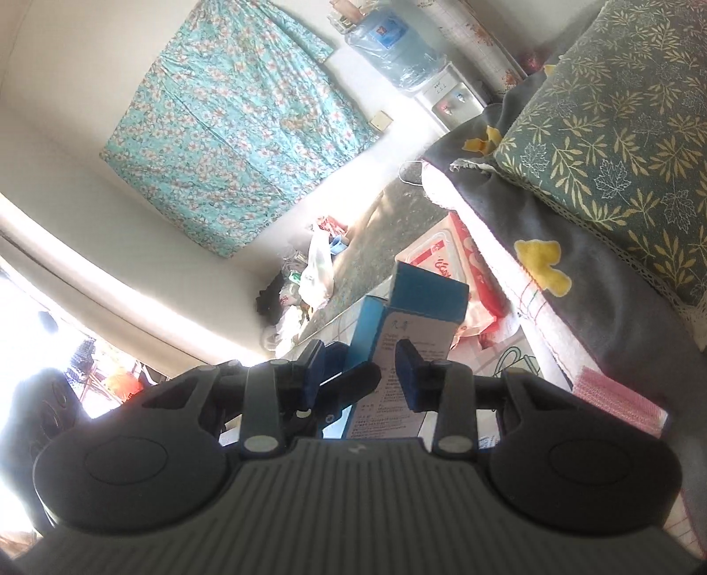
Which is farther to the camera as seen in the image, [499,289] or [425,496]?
[499,289]

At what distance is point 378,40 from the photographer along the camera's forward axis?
43.41 inches

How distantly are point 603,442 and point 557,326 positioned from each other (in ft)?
0.590

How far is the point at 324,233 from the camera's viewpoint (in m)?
1.760

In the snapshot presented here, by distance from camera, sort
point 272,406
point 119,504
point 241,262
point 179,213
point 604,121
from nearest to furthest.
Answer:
point 119,504 → point 272,406 → point 604,121 → point 179,213 → point 241,262

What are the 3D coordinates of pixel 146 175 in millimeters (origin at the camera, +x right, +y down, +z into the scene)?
(-1237, -552, 1607)

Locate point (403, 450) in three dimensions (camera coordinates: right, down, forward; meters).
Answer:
(0.009, 0.034, 0.055)

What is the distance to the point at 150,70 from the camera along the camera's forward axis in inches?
48.93

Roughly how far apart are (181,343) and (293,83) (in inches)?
59.47

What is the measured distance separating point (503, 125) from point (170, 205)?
1.901 m

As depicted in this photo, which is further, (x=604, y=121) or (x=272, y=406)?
(x=604, y=121)

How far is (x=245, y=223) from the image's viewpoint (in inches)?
72.53

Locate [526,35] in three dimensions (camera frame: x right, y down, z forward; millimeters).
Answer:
(859, -1193, 1212)

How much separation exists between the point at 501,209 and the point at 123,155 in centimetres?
204.1

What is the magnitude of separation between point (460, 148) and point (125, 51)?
6.054 feet

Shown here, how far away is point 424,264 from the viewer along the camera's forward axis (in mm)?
399

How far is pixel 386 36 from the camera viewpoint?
3.577 feet

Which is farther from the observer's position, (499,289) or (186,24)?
(186,24)

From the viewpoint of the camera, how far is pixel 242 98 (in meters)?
1.426

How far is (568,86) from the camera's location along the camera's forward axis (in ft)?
0.837

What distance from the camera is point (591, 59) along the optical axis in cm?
24.1

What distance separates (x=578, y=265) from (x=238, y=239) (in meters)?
1.919

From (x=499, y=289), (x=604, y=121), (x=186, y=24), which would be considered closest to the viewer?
(x=604, y=121)
